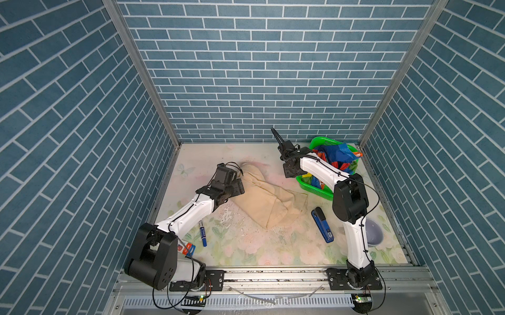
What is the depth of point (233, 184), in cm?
80.5
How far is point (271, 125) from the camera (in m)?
1.180
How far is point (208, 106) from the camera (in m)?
1.068
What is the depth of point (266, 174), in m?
1.101
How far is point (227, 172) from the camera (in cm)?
69.0
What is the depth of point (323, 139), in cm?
114.3
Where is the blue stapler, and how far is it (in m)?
(319, 216), 0.880 m
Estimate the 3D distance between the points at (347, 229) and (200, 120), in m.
0.947
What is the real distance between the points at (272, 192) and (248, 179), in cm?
13.5
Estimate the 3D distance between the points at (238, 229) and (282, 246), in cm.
20.9
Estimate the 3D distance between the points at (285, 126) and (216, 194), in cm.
70.4
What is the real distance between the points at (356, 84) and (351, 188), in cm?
63.4
